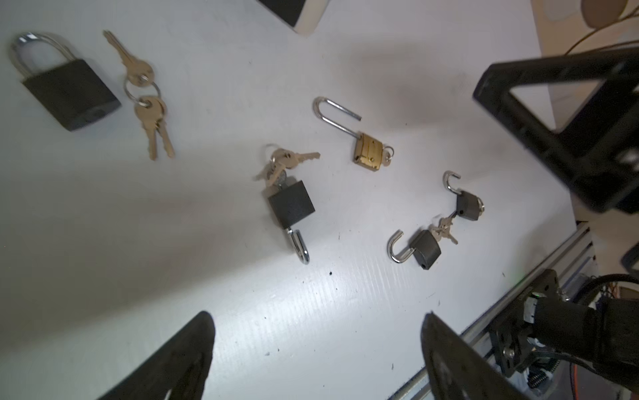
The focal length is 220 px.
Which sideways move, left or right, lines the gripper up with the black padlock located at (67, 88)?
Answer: Left
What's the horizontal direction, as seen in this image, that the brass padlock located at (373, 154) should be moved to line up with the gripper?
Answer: Left
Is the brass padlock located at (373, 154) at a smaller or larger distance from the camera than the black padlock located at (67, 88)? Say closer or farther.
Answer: Farther
